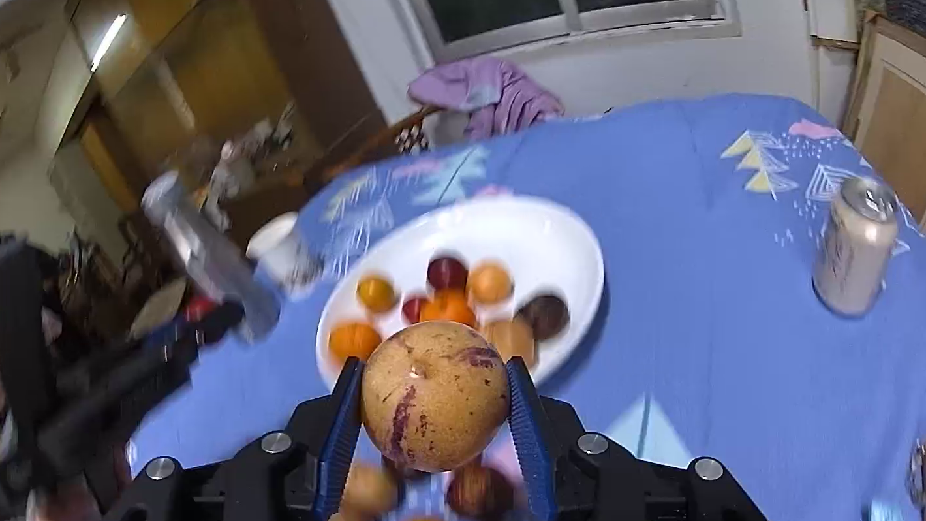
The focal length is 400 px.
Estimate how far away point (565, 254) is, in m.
0.34
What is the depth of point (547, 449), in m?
0.08
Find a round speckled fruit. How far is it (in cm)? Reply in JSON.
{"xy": [434, 395], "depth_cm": 10.1}
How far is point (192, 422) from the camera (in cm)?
36.8
